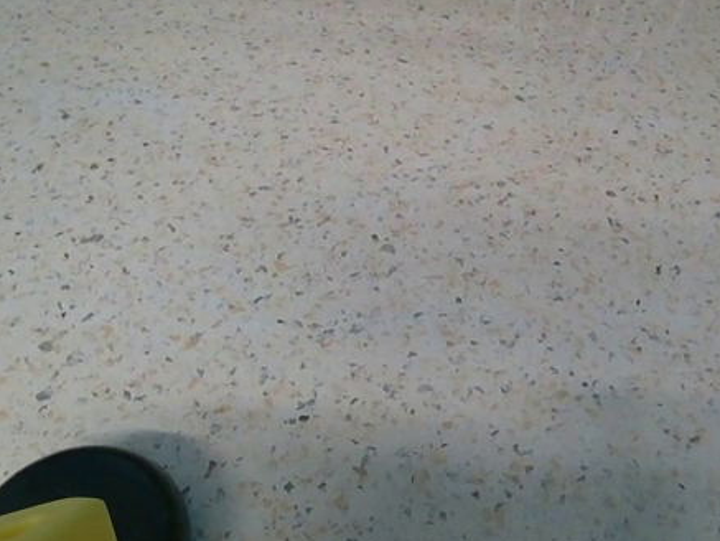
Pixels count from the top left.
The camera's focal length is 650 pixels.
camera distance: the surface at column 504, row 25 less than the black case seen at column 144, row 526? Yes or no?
no
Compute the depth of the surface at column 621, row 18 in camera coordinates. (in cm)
33 centimetres
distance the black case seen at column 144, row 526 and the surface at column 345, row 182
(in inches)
6 inches
